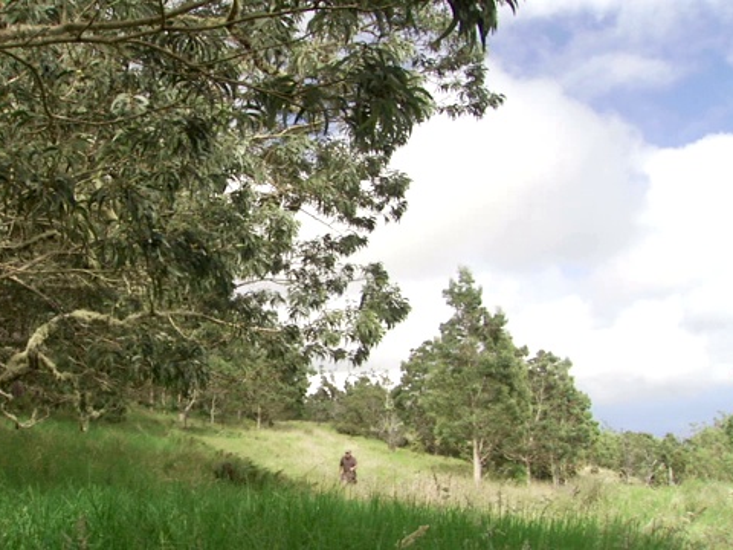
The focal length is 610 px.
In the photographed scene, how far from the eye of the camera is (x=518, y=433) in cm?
2991

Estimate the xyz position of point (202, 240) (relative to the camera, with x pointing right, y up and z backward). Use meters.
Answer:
(-1.17, 0.24, -4.25)

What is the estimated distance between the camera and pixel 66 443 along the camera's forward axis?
1074cm

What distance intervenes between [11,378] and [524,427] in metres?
27.2

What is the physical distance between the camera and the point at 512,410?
2922cm

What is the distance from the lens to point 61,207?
140 inches

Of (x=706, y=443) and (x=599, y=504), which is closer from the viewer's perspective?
(x=599, y=504)

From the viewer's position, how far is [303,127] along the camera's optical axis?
365 inches

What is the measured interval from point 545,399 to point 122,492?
3892 centimetres

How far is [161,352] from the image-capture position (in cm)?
566

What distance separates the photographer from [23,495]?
4798 millimetres

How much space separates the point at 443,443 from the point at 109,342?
34008mm

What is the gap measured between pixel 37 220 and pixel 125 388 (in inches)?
237

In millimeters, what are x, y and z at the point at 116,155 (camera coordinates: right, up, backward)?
(-2114, 1014, -5035)

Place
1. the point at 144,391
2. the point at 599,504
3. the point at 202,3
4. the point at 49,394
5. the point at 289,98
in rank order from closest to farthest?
the point at 202,3 → the point at 289,98 → the point at 599,504 → the point at 49,394 → the point at 144,391

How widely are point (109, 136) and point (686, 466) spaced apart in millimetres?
39646

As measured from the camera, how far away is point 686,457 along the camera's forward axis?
127 feet

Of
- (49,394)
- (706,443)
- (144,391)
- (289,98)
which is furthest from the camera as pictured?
(706,443)

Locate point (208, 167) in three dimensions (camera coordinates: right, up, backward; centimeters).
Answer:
(-138, 94, -522)

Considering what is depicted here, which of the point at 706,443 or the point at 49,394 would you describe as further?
the point at 706,443

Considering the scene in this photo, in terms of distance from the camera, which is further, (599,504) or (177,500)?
(599,504)

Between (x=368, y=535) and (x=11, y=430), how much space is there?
371 inches

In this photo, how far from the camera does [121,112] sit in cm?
475
